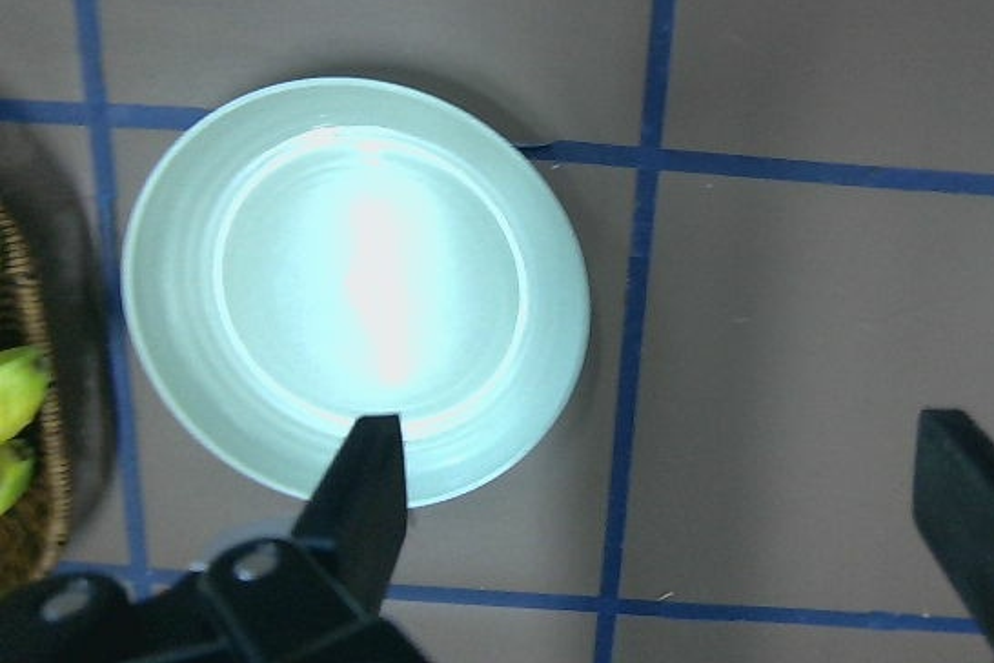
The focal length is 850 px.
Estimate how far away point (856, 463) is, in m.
0.413
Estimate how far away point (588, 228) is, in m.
0.379
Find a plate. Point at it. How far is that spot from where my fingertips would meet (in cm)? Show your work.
Where the fingertips would meet: at (658, 431), depth ≈ 15.9 cm
Plate: at (346, 254), depth ≈ 37.5 cm
Forward = object depth - fingertip depth = 37.5 - 15.9 = 21.6 cm
Right of the fingertips ≈ -12.2 cm
Down from the fingertips ≈ -2.6 cm
Total distance = √(forward² + right² + down²) = √(21.6² + (-12.2)² + (-2.6)²) = 24.9 cm
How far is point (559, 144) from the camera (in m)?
0.368
